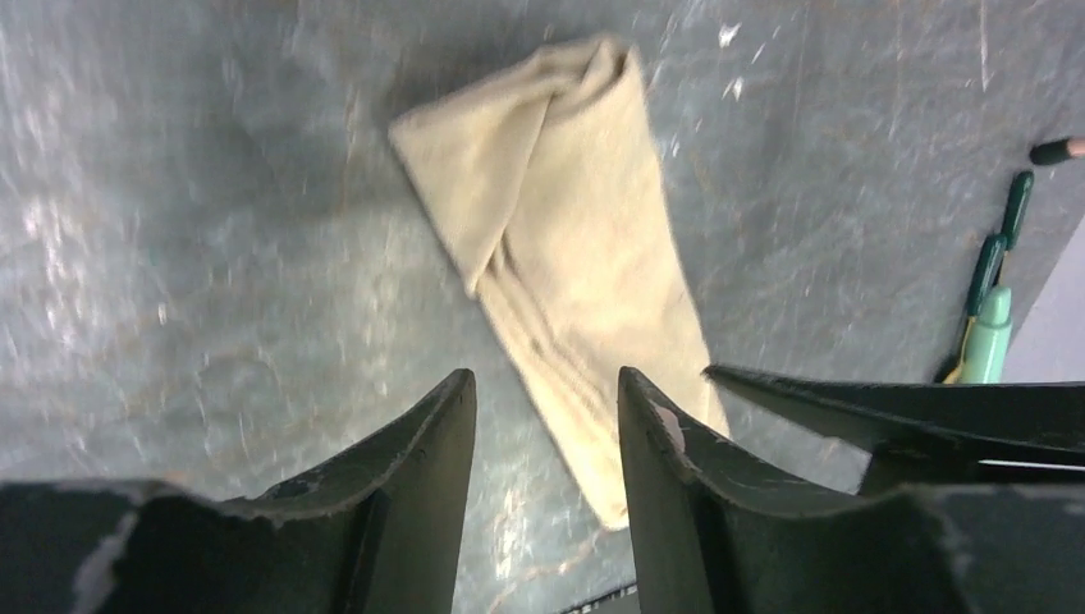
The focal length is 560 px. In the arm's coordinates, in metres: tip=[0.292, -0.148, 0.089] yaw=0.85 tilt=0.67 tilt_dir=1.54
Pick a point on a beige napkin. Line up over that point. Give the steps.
Beige napkin: pixel (529, 154)
Spot straight below the gripper: (433, 274)
Gap right in the image ≈ 0.026 m
Gap up in the image ≈ 0.048 m
Image right, in the arm's axes = (cos(yaw), sin(yaw)) = (cos(0.85), sin(0.85)) = (0.660, 0.751)
Image up, in the arm's axes = (-sin(yaw), cos(yaw)) = (-0.751, 0.660)
Move = gap right × image right + gap up × image up = 0.026 × (0.660, 0.751) + 0.048 × (-0.751, 0.660) = (-0.019, 0.051) m
New position = tip + move = (0.292, -0.148) + (-0.019, 0.051) = (0.273, -0.097) m
Distance to move = √((-0.019)² + 0.051²) = 0.054 m
Lined up to begin with (within 0.02 m)? 0.054 ≥ 0.02, so no
